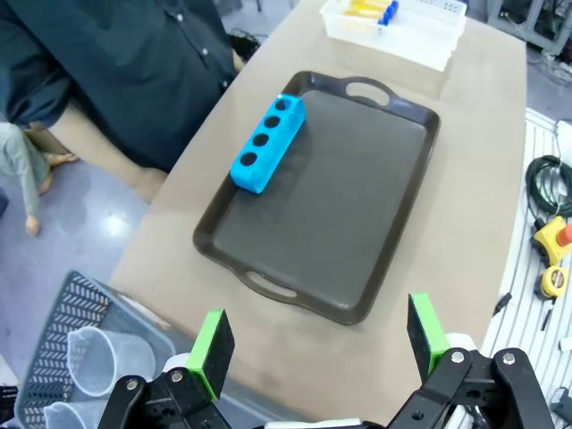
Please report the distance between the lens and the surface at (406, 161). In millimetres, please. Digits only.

510

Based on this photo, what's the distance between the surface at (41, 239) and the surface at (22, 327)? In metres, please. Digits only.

0.594

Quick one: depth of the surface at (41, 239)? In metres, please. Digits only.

1.694

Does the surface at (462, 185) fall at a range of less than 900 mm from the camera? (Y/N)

Y

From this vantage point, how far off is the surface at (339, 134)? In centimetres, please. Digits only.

54.6

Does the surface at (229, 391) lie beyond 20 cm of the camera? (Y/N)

Y

